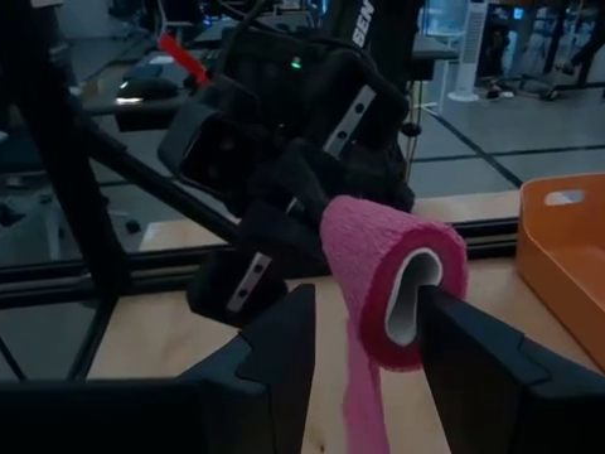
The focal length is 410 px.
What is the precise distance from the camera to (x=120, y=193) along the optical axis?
2573 mm

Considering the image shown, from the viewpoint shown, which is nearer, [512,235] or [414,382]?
[414,382]

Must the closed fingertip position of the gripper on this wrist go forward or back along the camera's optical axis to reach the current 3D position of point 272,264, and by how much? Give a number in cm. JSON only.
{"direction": "forward", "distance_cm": 16.2}

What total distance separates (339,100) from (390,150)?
0.174 ft

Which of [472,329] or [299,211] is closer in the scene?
[472,329]

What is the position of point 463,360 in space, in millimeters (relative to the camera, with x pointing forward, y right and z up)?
(73, 30, -25)

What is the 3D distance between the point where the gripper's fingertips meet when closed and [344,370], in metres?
0.355

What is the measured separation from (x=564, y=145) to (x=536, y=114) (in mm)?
709

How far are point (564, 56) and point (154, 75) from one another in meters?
4.432

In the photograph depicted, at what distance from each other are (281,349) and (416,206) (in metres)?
0.664

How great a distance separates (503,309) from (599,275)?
15.9 cm

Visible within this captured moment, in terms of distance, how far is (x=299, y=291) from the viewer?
0.321 ft

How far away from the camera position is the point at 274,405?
6.1 cm

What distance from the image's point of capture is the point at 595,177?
1.743 feet

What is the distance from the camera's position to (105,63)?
4402 mm

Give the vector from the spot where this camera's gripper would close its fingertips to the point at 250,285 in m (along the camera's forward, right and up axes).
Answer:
(0.162, -0.051, -0.019)

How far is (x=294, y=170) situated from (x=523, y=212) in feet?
1.313

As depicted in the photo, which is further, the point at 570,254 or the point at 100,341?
the point at 570,254

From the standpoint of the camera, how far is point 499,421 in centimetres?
6.1

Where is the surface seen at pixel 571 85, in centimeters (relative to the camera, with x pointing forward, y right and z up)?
(380.6, 262.6, 138.4)

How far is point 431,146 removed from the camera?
116.82 inches

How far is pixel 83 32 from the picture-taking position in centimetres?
500.6

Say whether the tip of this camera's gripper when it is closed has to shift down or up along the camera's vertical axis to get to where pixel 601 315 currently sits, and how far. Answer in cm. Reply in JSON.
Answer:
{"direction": "down", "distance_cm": 7.1}

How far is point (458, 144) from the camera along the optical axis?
9.797ft

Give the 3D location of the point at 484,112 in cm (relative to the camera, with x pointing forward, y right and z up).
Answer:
(354.2, 162.6, 101.7)

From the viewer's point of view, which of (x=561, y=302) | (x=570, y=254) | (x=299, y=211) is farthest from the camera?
(x=570, y=254)

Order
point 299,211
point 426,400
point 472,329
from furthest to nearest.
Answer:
point 426,400
point 299,211
point 472,329
